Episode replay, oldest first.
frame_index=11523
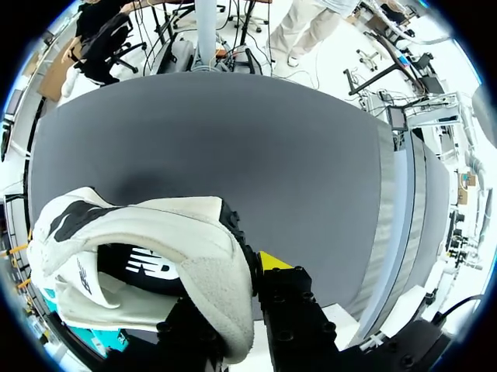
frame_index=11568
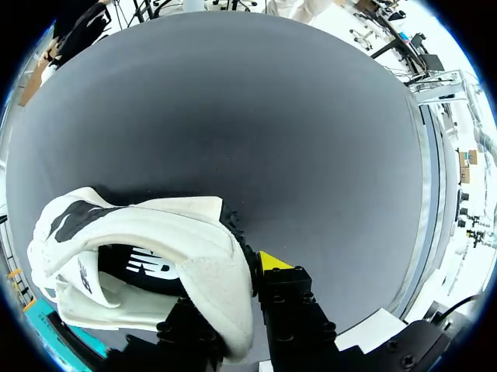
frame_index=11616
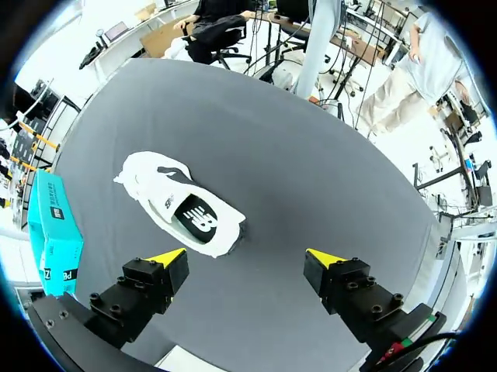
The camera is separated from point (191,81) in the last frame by 39 cm.
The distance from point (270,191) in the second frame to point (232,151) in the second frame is 6 cm.
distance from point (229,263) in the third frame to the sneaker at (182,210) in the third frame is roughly 13 cm
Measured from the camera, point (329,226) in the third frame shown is 28 cm away.
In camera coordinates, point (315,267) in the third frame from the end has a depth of 39 cm.
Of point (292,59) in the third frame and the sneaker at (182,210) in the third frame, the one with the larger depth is point (292,59) in the third frame.
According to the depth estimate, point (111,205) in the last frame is 31 cm from the camera.
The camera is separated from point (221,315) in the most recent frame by 25 cm.
